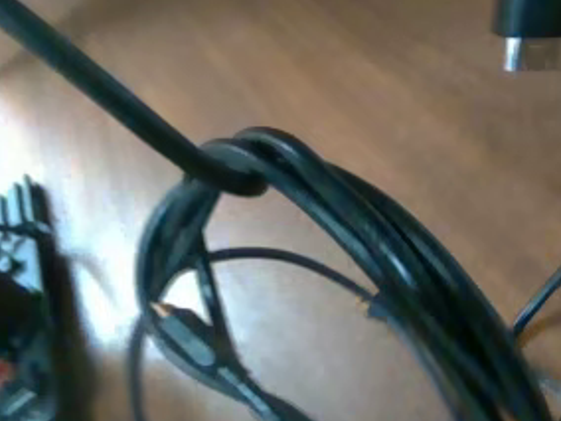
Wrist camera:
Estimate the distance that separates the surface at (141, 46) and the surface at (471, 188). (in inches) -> 18.2
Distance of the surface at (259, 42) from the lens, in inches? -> 23.9
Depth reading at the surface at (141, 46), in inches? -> 28.4
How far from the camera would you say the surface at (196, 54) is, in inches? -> 25.7
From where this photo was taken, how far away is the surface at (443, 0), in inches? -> 20.2
